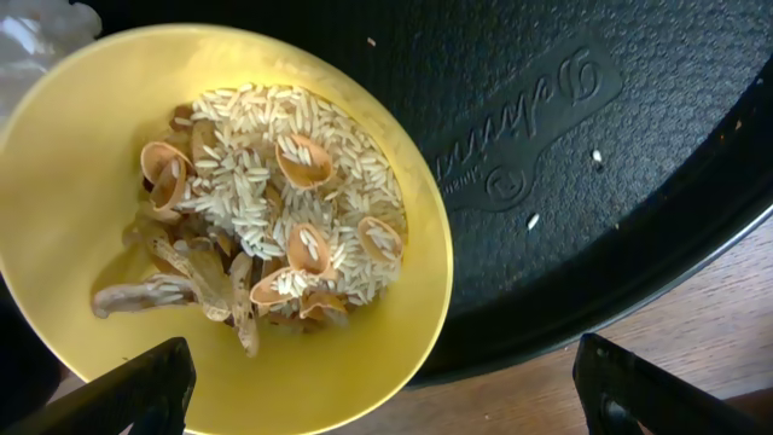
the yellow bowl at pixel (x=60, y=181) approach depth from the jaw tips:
3 centimetres
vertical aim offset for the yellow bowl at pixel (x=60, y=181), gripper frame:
Up 3 centimetres
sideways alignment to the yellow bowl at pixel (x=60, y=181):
Left 9 centimetres
